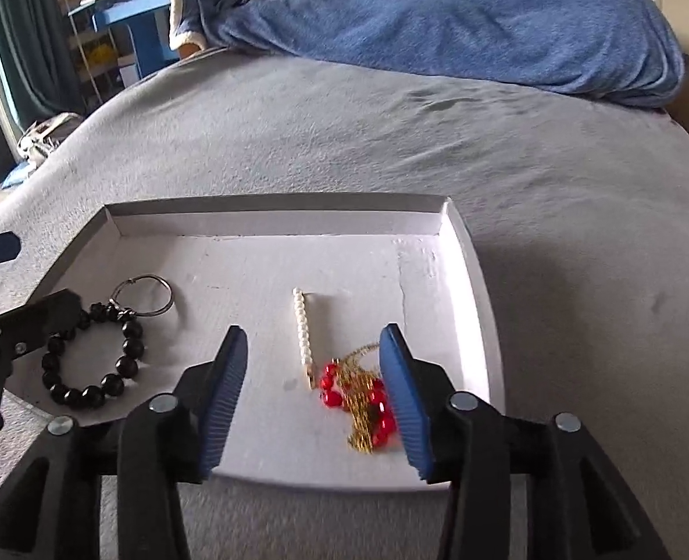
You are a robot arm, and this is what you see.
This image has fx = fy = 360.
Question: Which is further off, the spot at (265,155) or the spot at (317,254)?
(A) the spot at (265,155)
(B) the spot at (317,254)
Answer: A

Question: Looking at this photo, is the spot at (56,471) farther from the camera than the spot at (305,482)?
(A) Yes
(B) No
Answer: B

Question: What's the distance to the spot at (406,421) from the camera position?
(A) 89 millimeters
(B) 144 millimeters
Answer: A

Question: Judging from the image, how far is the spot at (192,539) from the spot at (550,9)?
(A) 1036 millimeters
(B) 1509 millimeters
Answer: A

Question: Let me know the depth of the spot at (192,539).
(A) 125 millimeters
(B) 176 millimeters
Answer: A

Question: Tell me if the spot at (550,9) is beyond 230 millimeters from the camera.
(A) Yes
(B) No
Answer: A

